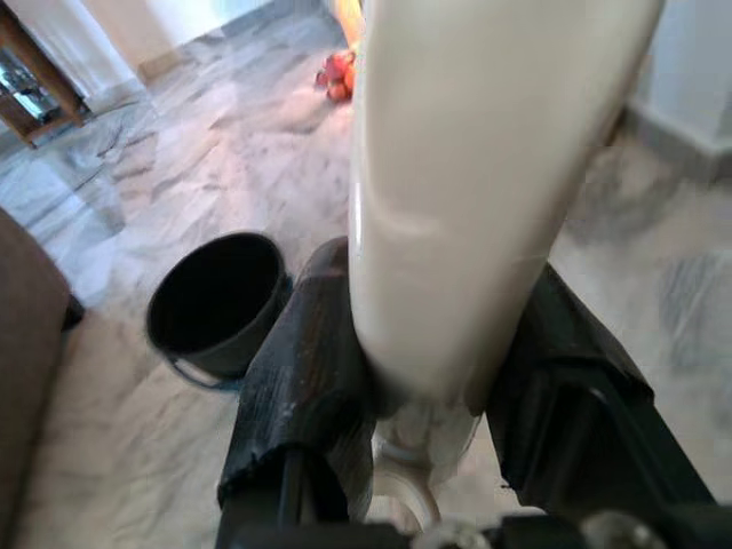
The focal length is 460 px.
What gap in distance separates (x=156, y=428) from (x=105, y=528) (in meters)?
0.200

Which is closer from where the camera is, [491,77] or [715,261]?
[491,77]

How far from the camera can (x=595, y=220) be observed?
999 mm

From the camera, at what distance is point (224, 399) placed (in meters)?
1.009

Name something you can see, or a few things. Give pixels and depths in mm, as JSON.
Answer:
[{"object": "dustpan handle", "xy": [470, 195], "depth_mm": 87}]

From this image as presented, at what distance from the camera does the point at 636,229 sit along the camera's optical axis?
0.954 m

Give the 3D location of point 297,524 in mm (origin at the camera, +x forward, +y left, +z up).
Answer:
(85, 12, -47)

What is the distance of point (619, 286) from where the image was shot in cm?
89.6

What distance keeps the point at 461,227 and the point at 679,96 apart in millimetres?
1100

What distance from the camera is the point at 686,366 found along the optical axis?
2.647ft

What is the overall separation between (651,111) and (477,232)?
1.166 metres

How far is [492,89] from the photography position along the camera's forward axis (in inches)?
2.99

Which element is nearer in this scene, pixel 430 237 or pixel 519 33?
pixel 519 33

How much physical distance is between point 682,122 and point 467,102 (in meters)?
1.120

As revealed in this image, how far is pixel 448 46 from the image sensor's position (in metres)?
0.074

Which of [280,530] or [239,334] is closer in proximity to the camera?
[280,530]

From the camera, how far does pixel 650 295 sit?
0.874m

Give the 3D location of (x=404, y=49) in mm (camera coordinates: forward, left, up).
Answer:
(76, -6, 36)
